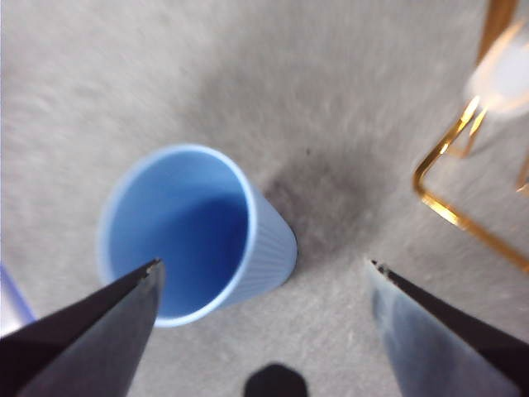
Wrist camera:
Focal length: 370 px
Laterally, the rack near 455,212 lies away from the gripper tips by 0.111 m to the right.
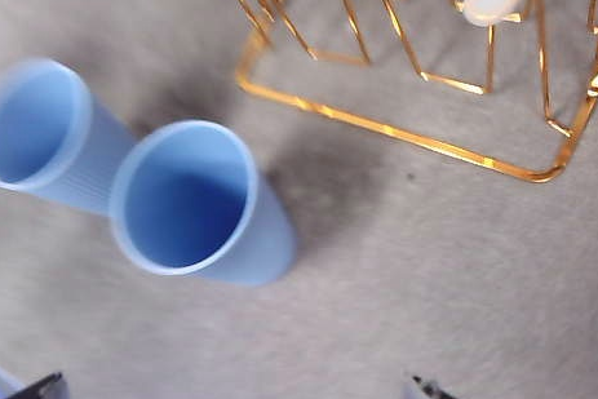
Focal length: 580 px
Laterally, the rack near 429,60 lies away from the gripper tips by 0.119 m to the right.
